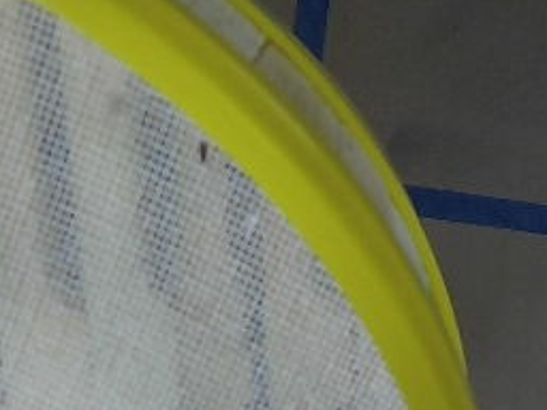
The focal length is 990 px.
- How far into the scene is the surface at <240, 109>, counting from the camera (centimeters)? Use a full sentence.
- Measured from the camera, the surface at <240, 109> is 11.6 centimeters away.
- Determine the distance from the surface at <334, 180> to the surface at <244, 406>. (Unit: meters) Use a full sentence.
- The surface at <334, 180> and the surface at <244, 406> sit about 0.052 meters from each other.
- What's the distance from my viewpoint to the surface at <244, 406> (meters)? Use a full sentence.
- The z-distance from the camera to the surface at <244, 406> is 0.158 meters.
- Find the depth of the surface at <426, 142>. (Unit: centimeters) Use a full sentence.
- The z-distance from the camera to the surface at <426, 142> is 31.0 centimeters.
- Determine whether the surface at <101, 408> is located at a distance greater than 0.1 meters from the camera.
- yes
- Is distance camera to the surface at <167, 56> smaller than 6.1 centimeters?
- no
